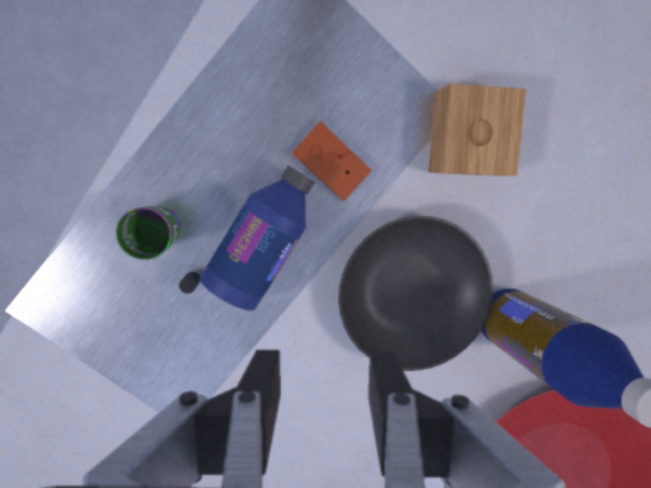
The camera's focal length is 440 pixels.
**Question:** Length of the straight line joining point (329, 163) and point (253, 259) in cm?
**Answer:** 12.2

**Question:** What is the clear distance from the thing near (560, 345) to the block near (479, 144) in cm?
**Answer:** 12.4

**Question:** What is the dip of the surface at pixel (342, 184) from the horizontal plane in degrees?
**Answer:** 0

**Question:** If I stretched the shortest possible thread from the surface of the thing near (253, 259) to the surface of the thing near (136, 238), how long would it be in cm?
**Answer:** 3.6

